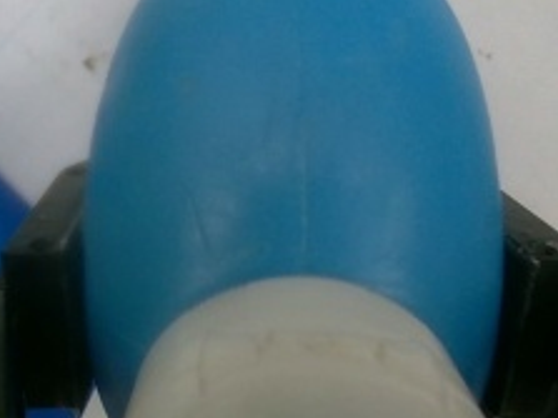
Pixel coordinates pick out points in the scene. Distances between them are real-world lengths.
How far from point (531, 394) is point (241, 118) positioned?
0.059m

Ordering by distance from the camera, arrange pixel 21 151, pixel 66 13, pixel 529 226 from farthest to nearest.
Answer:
pixel 21 151
pixel 66 13
pixel 529 226

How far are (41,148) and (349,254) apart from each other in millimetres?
267

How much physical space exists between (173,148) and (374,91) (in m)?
0.028

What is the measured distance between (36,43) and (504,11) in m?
0.239

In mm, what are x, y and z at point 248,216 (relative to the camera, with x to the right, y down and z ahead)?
(-4, 1, 68)

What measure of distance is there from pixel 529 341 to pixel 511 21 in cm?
23.8

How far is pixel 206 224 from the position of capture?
68mm

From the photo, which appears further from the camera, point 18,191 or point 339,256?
point 18,191

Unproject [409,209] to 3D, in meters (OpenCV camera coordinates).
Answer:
(0.016, 0.000, 0.072)

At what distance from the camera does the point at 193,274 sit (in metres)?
0.067

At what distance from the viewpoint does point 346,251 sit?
6.8 centimetres

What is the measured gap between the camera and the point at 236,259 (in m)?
0.067

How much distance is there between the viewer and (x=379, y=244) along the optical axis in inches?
2.74

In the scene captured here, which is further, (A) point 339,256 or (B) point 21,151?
(B) point 21,151

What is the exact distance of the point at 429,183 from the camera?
0.243 feet

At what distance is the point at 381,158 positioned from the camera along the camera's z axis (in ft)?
0.236

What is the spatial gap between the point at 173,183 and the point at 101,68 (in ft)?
0.769

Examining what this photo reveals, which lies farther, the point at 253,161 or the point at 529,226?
the point at 529,226

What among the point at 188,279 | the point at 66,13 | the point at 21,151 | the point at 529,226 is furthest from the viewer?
the point at 21,151

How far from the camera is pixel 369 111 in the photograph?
7.3 cm

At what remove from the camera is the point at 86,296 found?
77 millimetres

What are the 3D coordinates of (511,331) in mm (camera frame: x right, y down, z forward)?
(33, 18, 84)
